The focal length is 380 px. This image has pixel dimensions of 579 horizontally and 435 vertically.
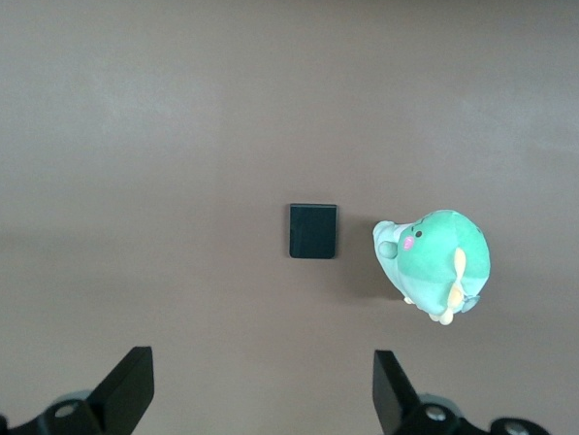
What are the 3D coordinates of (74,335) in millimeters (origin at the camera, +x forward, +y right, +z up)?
(627, -363, -199)

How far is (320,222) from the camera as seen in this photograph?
0.579 metres

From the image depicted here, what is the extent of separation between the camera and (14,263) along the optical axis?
61.2 centimetres

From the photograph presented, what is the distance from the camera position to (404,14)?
0.544 metres

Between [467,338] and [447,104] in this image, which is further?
[467,338]

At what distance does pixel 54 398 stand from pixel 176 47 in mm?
622

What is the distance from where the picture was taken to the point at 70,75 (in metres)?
0.570

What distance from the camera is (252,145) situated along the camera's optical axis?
576mm

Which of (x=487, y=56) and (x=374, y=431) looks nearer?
(x=487, y=56)

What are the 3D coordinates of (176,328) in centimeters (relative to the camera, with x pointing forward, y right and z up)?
(62.0, -18.7, -18.4)

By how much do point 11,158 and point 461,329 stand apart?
2.527 feet

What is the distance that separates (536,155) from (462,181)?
0.386 feet

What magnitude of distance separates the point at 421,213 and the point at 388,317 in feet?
0.577

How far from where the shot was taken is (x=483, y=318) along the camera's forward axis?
1.975ft

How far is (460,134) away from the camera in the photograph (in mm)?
564

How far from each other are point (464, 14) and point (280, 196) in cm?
37.7

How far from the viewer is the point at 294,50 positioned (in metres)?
0.556

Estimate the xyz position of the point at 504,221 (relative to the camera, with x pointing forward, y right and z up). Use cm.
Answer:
(58.0, 33.6, -0.7)

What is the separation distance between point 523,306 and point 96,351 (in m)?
0.710

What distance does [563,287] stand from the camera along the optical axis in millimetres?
591

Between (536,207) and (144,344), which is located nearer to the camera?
(536,207)
